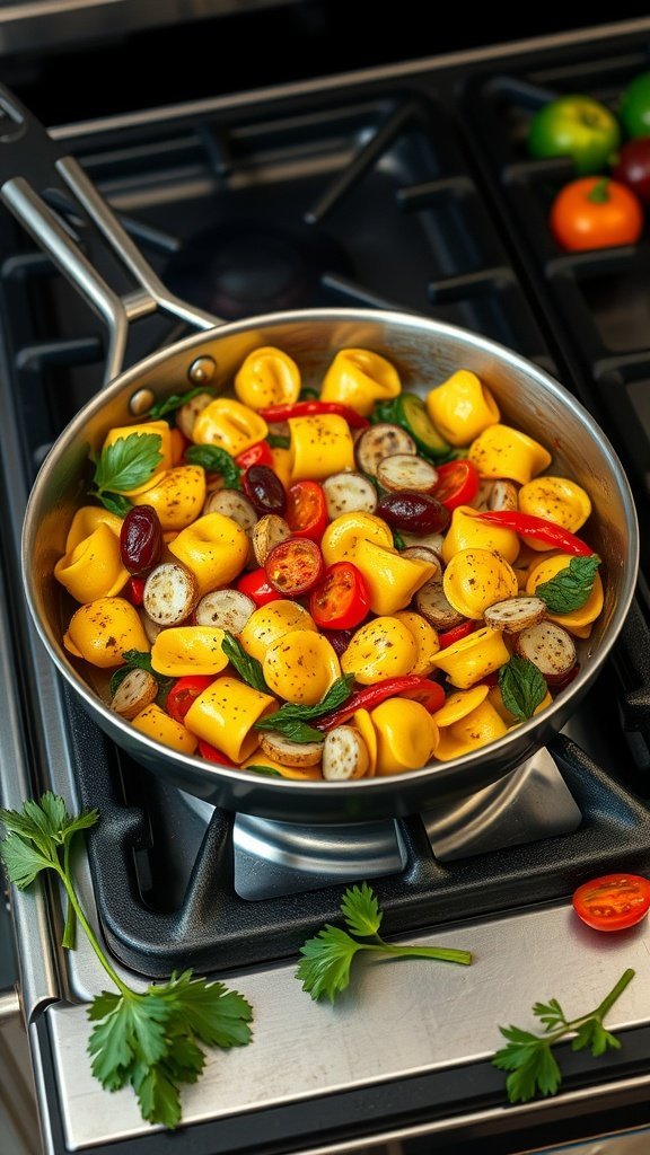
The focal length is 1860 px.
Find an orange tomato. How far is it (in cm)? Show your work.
Position in the image: (596, 214)
Edge pixels: (550, 218), (642, 212)
Span in pixels = sqrt((642 - 550)**2 + (218 - 212)**2) = 92 px
Real span ~ 5.3 cm
Depth = focal length * real span / span in pixels = 1860 * 5.3 / 92 = 107.2 cm
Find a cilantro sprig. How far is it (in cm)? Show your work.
Position in the image: (344, 948)
Edge pixels: (300, 961), (467, 952)
Span in pixels = sqrt((467 - 300)**2 + (961 - 952)**2) = 167 px
Real span ~ 7.1 cm
Depth = focal length * real span / span in pixels = 1860 * 7.1 / 167 = 79.1 cm
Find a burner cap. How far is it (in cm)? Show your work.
Position in the image: (254, 269)
Edge pixels: (165, 278), (347, 258)
Span in pixels = sqrt((347 - 165)**2 + (278 - 258)**2) = 183 px
Real span ~ 10.4 cm
Depth = focal length * real span / span in pixels = 1860 * 10.4 / 183 = 105.7 cm
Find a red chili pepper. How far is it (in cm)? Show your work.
Position in the image: (384, 691)
Edge pixels: (313, 723), (441, 686)
Span in pixels = sqrt((441 - 313)**2 + (723 - 686)**2) = 133 px
Real span ~ 6.0 cm
Depth = focal length * real span / span in pixels = 1860 * 6.0 / 133 = 83.9 cm
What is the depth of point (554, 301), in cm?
101.6
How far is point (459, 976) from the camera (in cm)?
79.8
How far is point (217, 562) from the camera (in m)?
0.88
